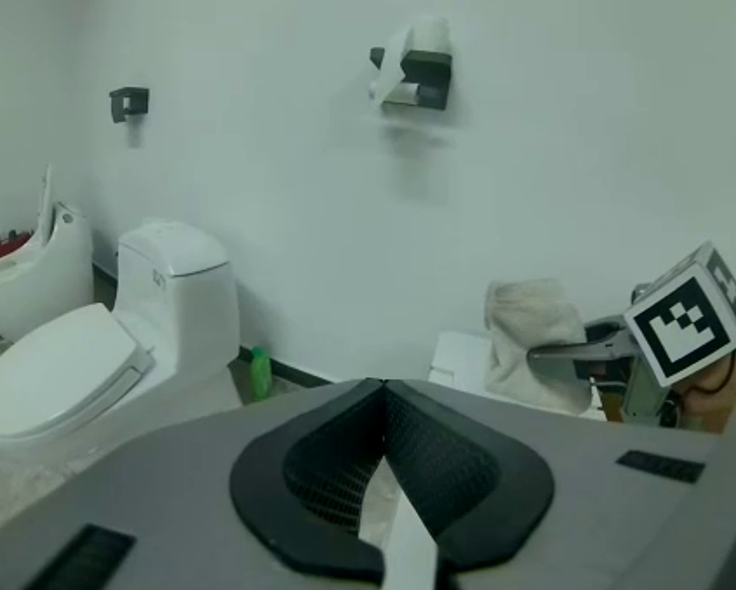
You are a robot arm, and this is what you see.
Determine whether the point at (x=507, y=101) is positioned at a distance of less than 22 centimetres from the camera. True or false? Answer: false
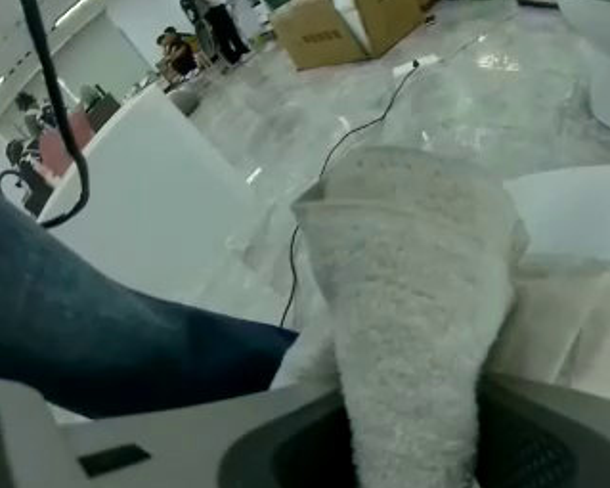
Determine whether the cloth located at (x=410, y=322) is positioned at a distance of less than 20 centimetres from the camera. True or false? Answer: true
